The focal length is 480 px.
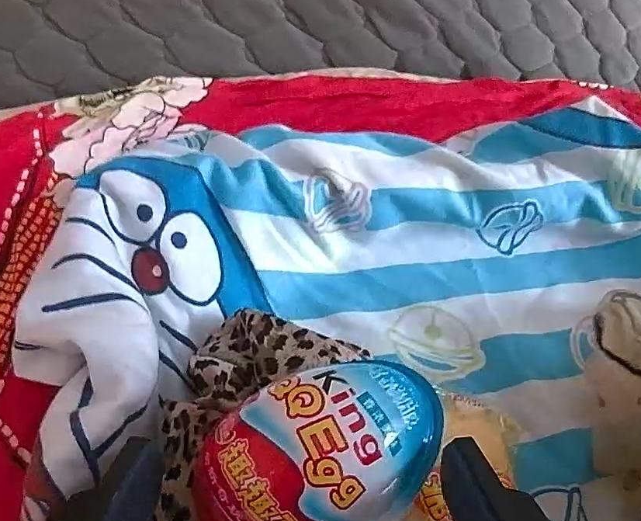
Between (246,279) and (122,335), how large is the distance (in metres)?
0.07

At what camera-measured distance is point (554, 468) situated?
14.9 centimetres

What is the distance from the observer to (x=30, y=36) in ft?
1.03

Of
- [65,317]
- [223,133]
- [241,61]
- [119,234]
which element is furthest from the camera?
[241,61]

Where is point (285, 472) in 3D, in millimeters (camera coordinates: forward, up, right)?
(97, -46, -7)

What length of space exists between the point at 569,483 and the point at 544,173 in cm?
13.6

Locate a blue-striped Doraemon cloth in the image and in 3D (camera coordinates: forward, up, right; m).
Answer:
(469, 251), at (0.217, 0.005, 0.069)

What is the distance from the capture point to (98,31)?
0.33 m

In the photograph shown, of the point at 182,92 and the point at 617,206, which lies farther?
the point at 182,92

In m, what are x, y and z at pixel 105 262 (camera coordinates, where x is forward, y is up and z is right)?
(0.155, 0.001, -0.074)

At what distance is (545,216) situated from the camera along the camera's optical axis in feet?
0.68

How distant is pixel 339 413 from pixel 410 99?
25.4 centimetres

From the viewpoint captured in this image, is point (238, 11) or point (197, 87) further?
point (238, 11)

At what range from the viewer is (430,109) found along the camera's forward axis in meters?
0.30

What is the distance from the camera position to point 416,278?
210mm

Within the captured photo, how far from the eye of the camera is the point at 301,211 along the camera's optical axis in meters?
0.20

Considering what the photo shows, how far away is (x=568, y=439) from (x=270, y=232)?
0.473ft

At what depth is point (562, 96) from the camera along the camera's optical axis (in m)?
0.32
